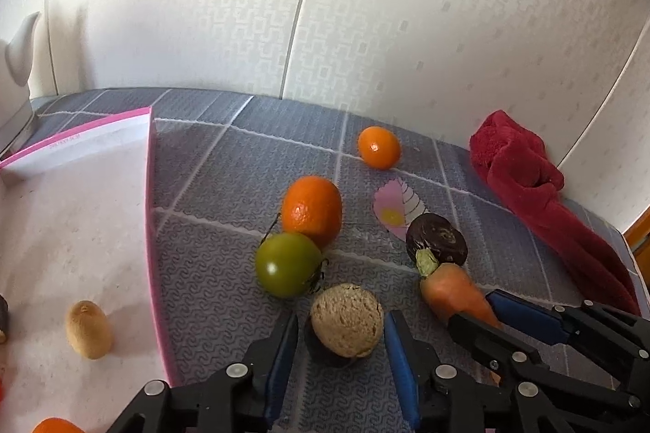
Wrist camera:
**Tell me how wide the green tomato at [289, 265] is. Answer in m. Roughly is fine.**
Around 0.03 m across.

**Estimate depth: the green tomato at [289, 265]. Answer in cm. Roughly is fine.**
The camera is 13 cm from the green tomato at [289, 265].

